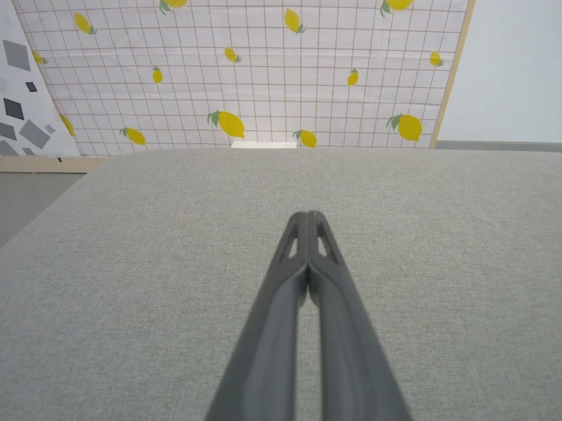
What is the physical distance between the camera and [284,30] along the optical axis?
0.702m

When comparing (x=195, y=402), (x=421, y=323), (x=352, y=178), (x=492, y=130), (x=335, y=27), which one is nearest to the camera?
(x=195, y=402)

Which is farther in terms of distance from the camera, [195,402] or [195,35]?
[195,35]

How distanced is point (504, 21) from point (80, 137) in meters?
1.335

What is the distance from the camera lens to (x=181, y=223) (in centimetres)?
29.7

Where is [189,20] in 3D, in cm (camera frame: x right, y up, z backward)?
(-22.9, 47.5, -70.3)

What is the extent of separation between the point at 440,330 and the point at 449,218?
0.409 feet

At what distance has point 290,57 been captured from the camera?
2.422 ft

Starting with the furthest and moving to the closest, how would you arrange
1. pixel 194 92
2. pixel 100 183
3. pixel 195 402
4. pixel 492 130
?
pixel 492 130
pixel 194 92
pixel 100 183
pixel 195 402

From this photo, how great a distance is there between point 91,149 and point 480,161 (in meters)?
1.073

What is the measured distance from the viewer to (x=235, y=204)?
1.029ft

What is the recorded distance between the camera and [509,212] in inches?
11.01

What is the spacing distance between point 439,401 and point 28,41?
3.672 feet

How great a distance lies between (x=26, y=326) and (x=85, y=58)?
819mm

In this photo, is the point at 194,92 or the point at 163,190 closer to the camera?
the point at 163,190

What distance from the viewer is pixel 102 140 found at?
36.68 inches

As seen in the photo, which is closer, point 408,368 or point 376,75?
point 408,368

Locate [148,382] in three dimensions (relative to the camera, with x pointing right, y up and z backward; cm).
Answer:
(-8.3, -10.8, -18.6)

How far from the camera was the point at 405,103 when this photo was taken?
78.3 cm

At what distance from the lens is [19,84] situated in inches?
32.42

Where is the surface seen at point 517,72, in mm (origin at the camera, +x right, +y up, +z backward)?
(748, 436, -835)

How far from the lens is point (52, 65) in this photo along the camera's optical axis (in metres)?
0.792

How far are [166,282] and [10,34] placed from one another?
951 millimetres
